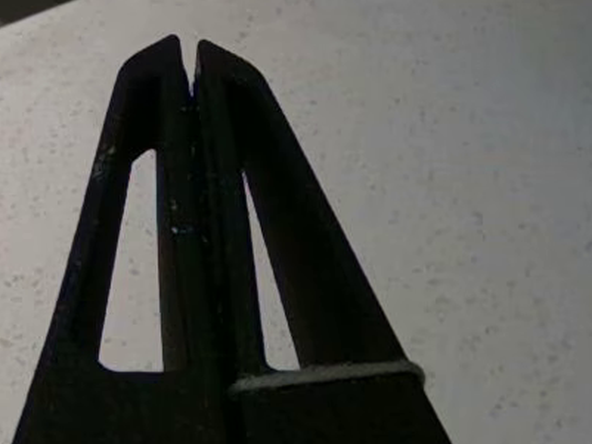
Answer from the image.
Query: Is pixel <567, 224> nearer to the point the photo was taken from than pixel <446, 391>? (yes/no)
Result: no
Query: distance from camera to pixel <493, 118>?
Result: 47.7 centimetres
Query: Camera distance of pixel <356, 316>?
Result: 9.4 centimetres
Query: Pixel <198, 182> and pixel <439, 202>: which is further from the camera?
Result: pixel <439, 202>
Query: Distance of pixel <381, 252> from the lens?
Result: 40.1 centimetres
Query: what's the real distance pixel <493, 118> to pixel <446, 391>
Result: 16.6 centimetres
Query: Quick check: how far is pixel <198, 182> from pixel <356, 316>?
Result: 2.2 centimetres
